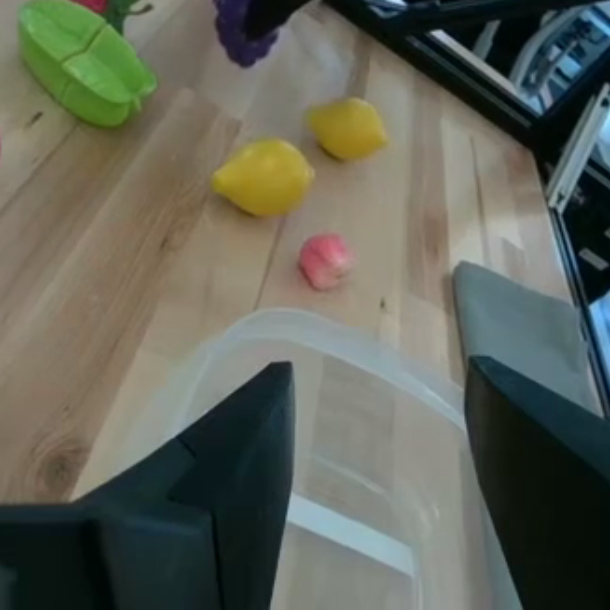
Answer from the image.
Q: Turning the photo 90 degrees so its left edge becomes the bottom, would the lemon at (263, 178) be above or below the gripper?
A: Below
Q: Sideways bump of the lemon with the gripper: trailing edge is left or right, camera view?
A: Right
